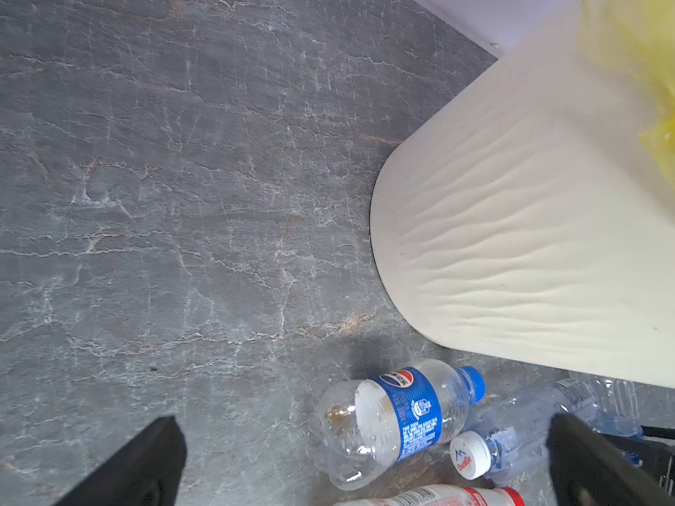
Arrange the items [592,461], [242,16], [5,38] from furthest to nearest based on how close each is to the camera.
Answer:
[242,16] → [5,38] → [592,461]

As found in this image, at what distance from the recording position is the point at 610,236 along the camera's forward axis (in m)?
0.152

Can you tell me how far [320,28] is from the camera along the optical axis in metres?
0.355

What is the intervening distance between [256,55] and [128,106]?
4.53 inches

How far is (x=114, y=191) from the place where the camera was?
0.260 metres

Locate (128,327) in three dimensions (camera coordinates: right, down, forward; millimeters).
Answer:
(-137, 45, 254)

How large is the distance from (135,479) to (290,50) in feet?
1.109

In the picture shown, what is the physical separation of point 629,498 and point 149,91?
327mm

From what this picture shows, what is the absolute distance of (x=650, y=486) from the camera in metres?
0.068

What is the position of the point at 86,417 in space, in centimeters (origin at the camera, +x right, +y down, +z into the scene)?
(-15.2, 9.2, 23.8)

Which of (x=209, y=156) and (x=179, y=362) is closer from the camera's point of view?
(x=179, y=362)

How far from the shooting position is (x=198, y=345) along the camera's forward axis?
10.64 inches

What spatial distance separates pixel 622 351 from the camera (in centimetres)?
18.3

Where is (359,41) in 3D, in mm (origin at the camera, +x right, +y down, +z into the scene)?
(24, -210, 375)

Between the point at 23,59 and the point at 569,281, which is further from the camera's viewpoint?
the point at 23,59

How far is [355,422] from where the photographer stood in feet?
0.819

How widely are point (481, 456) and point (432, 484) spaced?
0.184 feet

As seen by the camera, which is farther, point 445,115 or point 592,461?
point 445,115

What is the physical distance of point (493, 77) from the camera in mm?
226

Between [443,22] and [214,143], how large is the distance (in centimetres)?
33.0

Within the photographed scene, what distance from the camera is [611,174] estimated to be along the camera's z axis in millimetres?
143

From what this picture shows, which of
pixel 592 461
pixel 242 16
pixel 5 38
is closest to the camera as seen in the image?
pixel 592 461

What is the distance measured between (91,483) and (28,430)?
205mm
